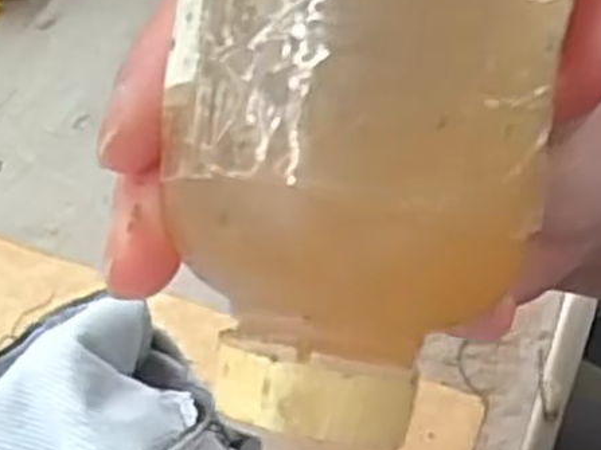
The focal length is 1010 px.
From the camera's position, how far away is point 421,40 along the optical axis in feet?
0.424

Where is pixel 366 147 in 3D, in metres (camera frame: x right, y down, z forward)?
(0.008, -0.010, 0.130)

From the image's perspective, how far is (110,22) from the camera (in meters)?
0.519

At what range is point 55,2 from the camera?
532 mm

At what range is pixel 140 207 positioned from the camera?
155 millimetres

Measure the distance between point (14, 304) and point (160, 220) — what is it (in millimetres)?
284

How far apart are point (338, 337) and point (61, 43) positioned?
1.320ft

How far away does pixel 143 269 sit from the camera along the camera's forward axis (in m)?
0.155

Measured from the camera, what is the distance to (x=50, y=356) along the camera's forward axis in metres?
0.256

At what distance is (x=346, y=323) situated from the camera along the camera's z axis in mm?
144

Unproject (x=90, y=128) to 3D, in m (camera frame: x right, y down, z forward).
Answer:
(-0.100, -0.046, 0.484)

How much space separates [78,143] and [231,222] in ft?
1.170

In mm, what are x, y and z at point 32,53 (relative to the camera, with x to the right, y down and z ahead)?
(-134, -86, 506)

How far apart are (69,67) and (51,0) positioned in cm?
5.3

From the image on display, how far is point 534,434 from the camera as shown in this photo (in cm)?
39.2

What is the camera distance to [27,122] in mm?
482
